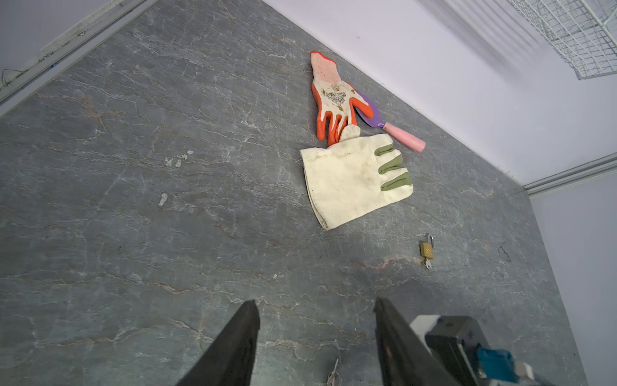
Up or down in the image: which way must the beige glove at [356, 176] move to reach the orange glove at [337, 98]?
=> up
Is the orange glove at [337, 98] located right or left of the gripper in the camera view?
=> right
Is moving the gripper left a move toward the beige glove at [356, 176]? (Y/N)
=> N
